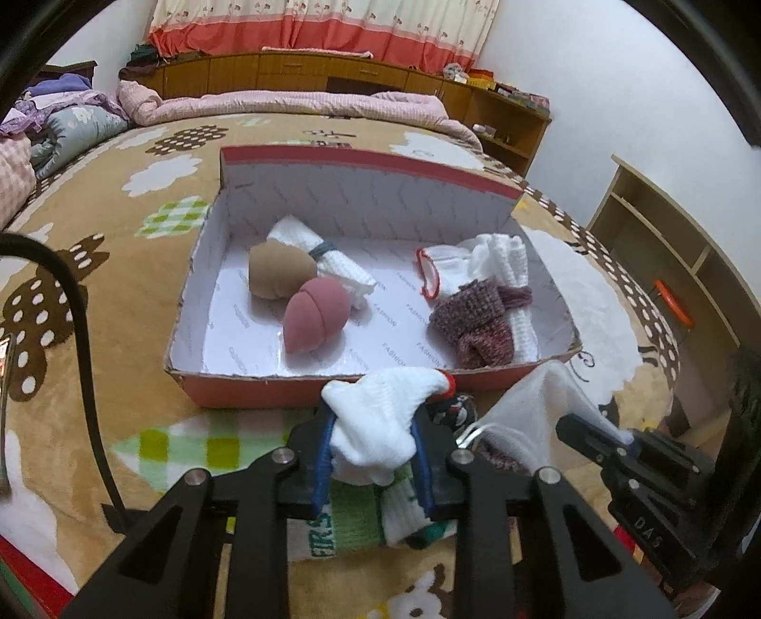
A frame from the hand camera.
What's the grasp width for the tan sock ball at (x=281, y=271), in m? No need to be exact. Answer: 0.05 m
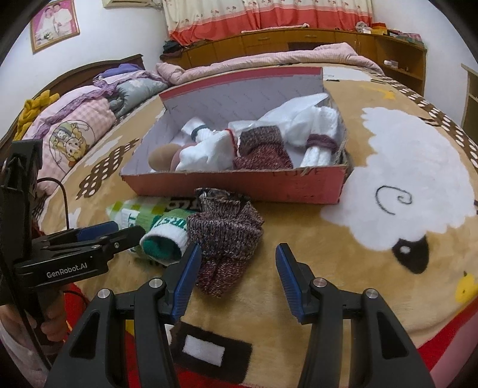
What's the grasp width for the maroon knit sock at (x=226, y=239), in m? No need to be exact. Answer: 0.05 m
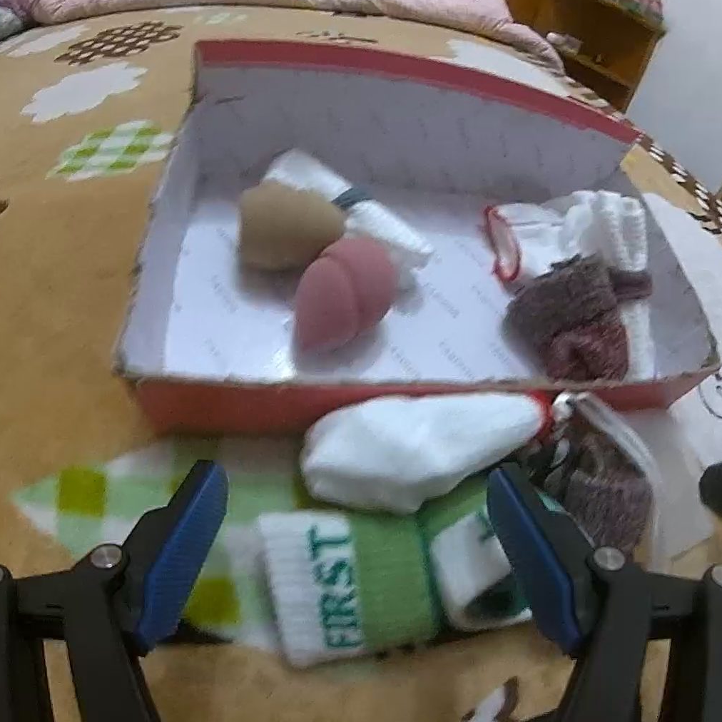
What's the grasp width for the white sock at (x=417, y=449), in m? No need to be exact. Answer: 0.03 m
